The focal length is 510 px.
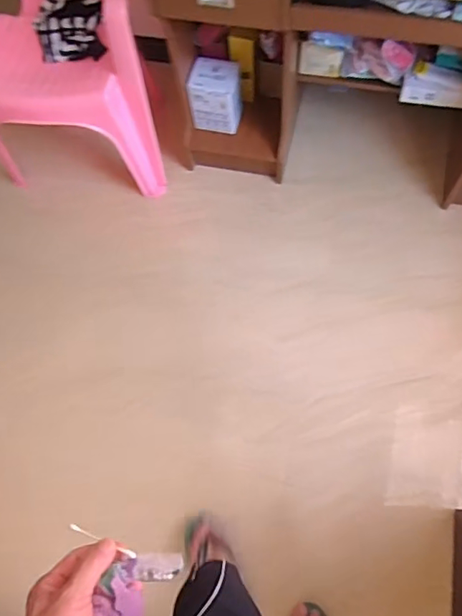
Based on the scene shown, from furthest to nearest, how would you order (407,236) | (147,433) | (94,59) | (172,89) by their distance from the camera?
(147,433) → (407,236) → (172,89) → (94,59)

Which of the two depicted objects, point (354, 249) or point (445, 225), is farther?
point (354, 249)

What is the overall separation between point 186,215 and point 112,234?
0.945ft

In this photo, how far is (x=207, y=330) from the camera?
6.345 feet

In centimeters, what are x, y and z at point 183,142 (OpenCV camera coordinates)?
(-15.1, -52.3, 160.7)

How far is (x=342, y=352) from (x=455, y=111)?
842 mm

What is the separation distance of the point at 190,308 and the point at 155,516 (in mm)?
749

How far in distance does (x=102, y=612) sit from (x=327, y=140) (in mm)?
1466

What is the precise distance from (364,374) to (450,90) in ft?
3.088

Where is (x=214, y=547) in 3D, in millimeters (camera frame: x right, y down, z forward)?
(-39, 573, 1200)

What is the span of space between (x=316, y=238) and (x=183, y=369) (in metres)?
0.690

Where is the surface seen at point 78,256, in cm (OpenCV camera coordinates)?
(-57.4, -19.2, 190.8)

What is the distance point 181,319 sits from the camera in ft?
6.388

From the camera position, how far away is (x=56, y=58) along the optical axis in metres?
1.364

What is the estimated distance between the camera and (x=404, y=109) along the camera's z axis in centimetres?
147.0

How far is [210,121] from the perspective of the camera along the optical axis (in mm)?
1532

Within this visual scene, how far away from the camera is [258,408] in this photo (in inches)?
69.31

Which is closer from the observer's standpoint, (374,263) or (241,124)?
(241,124)

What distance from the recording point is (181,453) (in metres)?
1.788

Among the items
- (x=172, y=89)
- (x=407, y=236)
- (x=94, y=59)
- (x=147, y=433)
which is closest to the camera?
(x=94, y=59)

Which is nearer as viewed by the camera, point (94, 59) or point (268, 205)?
point (94, 59)

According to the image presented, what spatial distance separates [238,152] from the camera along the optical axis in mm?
1612

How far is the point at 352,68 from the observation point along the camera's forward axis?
1.385m
